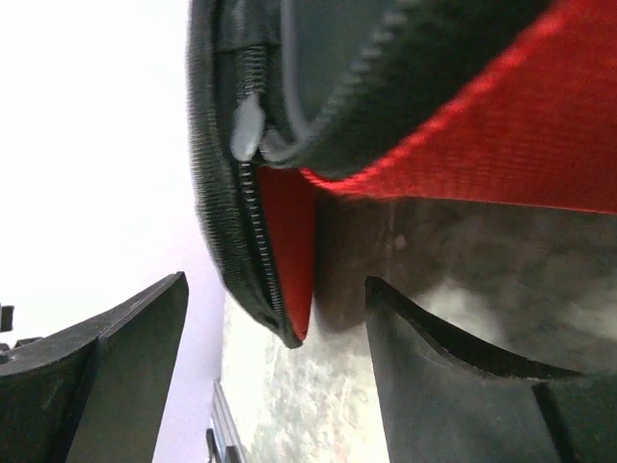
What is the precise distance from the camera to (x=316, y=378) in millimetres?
277

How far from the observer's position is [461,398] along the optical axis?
0.07m

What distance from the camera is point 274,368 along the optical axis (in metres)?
0.38

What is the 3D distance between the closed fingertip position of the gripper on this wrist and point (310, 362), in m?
0.16

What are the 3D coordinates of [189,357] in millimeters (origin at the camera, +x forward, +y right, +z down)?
(695, -201, 211)

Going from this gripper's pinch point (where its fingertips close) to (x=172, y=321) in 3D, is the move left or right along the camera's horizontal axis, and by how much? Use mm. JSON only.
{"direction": "left", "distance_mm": 30}

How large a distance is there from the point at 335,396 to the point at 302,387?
61 millimetres

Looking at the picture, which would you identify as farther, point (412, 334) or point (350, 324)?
point (350, 324)

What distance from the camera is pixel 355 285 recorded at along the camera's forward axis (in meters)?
0.23

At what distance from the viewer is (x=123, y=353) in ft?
0.30

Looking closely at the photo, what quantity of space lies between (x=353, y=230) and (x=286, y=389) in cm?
16.6

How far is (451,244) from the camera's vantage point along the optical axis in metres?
0.16

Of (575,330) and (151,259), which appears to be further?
(151,259)

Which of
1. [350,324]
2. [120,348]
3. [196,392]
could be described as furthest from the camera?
[196,392]

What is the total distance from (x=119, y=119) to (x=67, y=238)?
0.668 feet

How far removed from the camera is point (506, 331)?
0.431 feet

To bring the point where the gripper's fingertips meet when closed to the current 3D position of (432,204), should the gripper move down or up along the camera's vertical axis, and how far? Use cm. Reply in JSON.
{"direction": "up", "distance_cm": 2.9}

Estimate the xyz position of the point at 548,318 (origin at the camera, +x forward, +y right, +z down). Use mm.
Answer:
(118, 66, 24)

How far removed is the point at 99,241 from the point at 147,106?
0.23m

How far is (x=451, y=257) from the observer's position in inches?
6.21

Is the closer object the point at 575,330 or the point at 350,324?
the point at 575,330

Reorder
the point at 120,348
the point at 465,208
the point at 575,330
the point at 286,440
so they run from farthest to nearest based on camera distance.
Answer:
the point at 286,440
the point at 465,208
the point at 575,330
the point at 120,348

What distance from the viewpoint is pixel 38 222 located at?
24.24 inches

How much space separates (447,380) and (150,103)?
0.69 m

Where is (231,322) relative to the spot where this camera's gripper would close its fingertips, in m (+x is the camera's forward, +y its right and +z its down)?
(0.453, -0.099, 0.114)

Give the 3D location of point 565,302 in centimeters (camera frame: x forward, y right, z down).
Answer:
(11.3, 6.8, 1.9)

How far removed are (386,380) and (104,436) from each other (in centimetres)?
7.0
